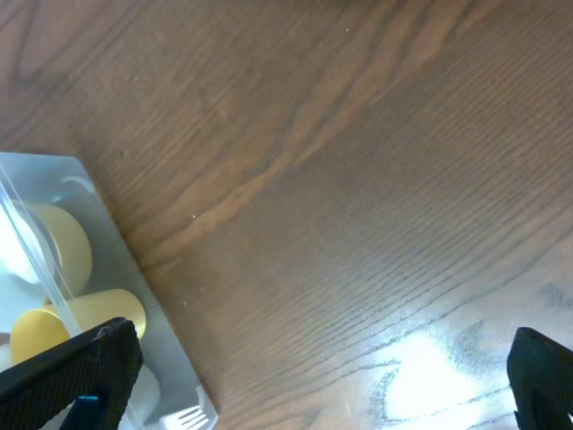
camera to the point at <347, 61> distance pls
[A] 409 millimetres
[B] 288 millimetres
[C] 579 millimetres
B
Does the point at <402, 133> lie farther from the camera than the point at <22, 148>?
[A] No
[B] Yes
A
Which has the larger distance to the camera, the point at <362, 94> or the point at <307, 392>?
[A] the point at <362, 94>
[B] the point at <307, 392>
B
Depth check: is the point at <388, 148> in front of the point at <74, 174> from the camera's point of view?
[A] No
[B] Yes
B
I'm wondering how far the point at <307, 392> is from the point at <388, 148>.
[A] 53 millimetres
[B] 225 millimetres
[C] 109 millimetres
B
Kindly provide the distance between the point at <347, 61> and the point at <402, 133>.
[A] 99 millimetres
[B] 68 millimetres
B
